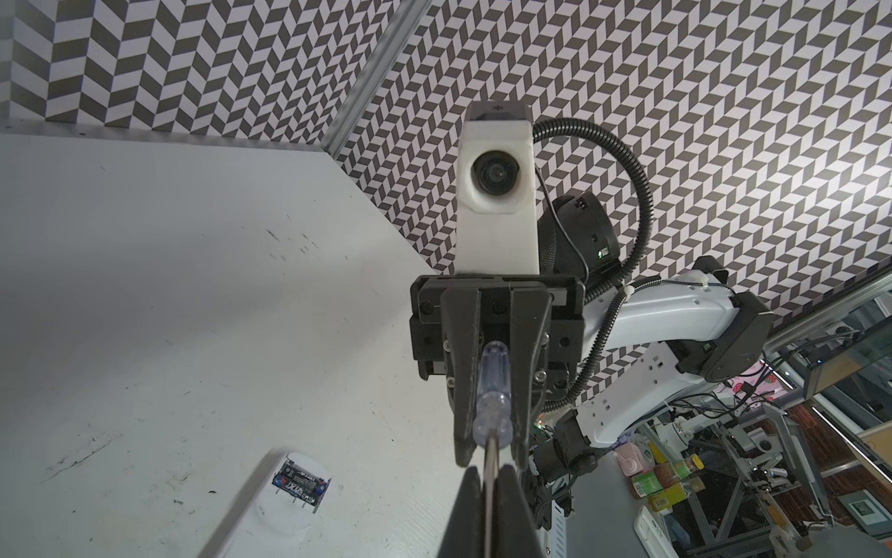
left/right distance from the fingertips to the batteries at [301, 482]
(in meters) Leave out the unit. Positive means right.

-0.168

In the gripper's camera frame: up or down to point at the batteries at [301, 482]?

down

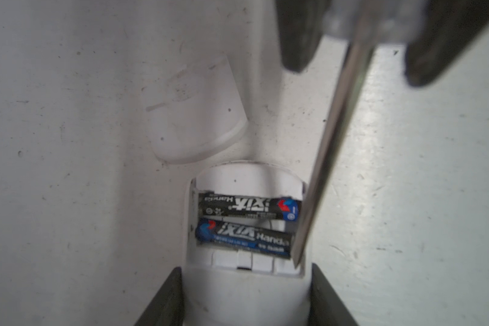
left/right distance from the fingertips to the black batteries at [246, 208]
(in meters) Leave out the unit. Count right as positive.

+0.006

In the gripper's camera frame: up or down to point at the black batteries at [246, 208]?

up

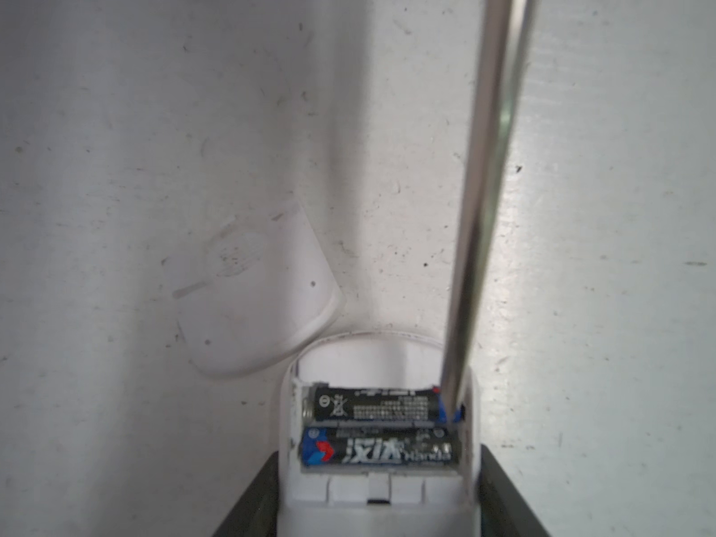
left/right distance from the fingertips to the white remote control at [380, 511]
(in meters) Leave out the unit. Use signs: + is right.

+0.005

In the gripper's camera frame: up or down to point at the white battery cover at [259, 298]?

up

